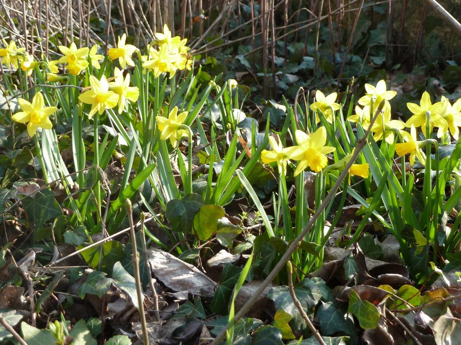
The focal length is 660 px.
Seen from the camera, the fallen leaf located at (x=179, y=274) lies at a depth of 0.889 meters.
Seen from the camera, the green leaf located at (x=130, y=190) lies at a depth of 0.913 meters.
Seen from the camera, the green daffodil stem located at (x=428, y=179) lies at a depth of 0.873 meters.
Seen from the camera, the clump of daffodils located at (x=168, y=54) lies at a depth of 1.107 meters.
